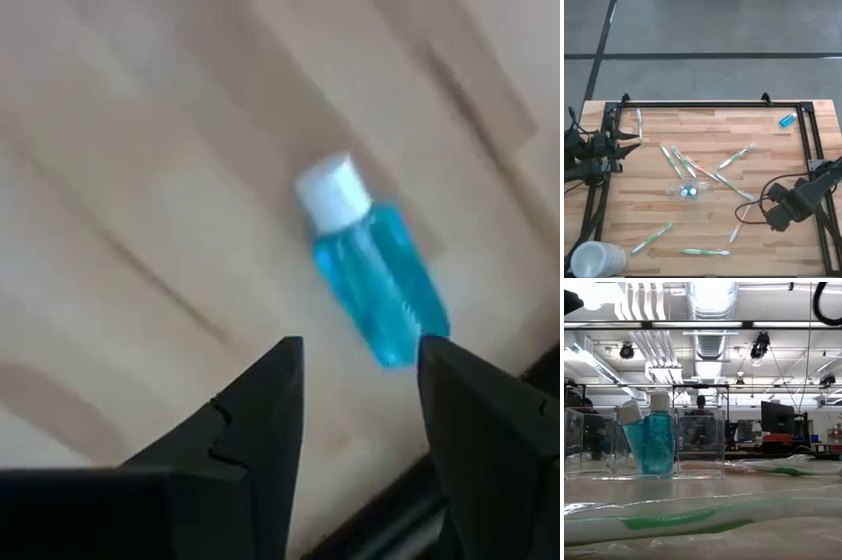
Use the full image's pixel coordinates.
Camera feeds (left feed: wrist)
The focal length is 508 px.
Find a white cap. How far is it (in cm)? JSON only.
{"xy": [333, 195], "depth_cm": 17.8}
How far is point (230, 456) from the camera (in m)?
0.060
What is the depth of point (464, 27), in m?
0.184
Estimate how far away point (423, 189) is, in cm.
20.5
